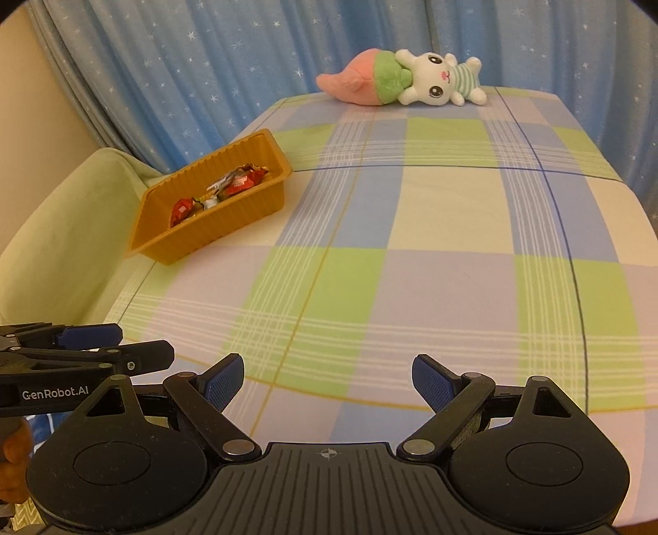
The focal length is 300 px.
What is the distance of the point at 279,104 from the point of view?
0.78 m

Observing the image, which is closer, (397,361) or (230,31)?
(397,361)

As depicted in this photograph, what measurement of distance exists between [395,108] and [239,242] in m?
0.44

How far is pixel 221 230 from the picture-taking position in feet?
1.40

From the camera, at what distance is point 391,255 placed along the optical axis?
0.34 meters

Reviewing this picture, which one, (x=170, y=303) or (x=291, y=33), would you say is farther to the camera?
(x=291, y=33)

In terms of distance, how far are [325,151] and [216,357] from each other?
0.39 metres

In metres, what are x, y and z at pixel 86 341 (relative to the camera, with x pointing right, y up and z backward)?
(-0.184, -0.043, -0.180)

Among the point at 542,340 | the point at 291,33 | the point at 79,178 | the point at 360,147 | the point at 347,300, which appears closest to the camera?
the point at 542,340

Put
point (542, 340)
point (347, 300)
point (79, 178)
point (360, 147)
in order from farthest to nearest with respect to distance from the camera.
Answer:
point (79, 178) → point (360, 147) → point (347, 300) → point (542, 340)

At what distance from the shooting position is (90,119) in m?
1.00

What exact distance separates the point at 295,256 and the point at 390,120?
0.37 meters

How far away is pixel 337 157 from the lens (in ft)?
1.63

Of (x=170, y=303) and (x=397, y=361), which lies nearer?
(x=397, y=361)

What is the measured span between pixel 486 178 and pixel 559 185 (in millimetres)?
116

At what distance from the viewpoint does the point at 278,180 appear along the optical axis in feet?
1.25

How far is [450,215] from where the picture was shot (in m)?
0.35

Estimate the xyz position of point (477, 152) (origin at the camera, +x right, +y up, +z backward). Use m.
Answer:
(0.237, 0.209, -0.414)

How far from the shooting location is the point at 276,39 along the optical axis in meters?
0.68

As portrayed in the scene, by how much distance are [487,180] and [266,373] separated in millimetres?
377

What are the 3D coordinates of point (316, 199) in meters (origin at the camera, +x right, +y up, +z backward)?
(-0.016, 0.125, -0.438)

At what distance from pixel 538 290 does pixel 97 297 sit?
1440 millimetres

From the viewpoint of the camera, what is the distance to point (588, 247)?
265 millimetres
